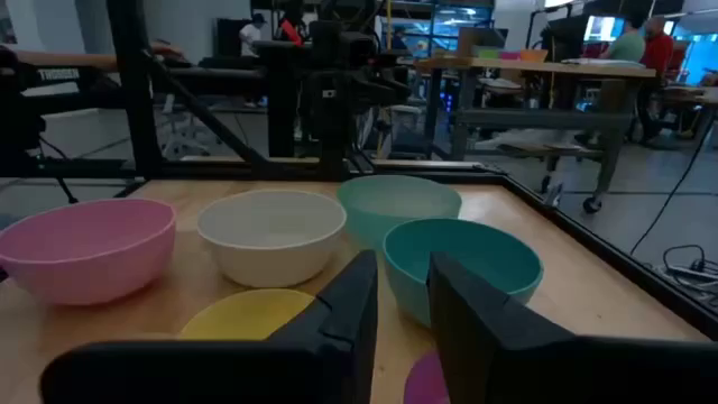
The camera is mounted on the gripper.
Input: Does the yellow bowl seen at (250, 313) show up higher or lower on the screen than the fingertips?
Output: Lower.
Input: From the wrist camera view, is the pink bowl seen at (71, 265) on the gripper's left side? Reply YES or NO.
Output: YES.
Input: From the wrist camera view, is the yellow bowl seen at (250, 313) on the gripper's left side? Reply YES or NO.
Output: YES.
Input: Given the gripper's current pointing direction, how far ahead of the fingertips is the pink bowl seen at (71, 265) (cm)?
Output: Roughly 17.3 cm.
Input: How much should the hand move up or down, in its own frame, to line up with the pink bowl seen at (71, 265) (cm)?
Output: 10.2 cm down.
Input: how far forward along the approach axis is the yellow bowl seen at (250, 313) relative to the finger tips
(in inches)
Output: Roughly 7.0 in.
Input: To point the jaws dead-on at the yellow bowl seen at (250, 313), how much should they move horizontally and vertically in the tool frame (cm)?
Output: 11.1 cm left / 15.4 cm down.
